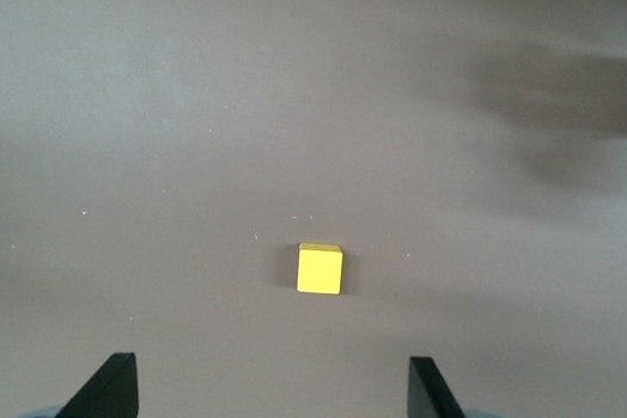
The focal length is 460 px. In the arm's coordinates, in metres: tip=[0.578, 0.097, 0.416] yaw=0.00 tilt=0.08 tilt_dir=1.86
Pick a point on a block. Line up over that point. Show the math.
Block: at (320, 268)
Spot straight below the gripper: (304, 232)
Offset right in the picture ~ 0.019 m
Offset up in the picture ~ -0.037 m
Picture right, in the arm's axes = (cos(yaw), sin(yaw)) = (cos(0.00), sin(0.00)) = (1.000, 0.000)
Picture up, in the arm's axes = (-sin(yaw), cos(yaw)) = (0.000, 1.000)
Move = offset right * picture right + offset up * picture up = 0.019 * (1.000, 0.000) + (-0.037) * (0.000, 1.000) = (0.019, -0.037) m
New position = tip + move = (0.578, 0.097) + (0.019, -0.037) = (0.597, 0.060) m
Distance to move = sqrt(0.019**2 + (-0.037)**2) = 0.042 m
Lined up to begin with (within 0.02 m)? 0.042 >= 0.02, so no
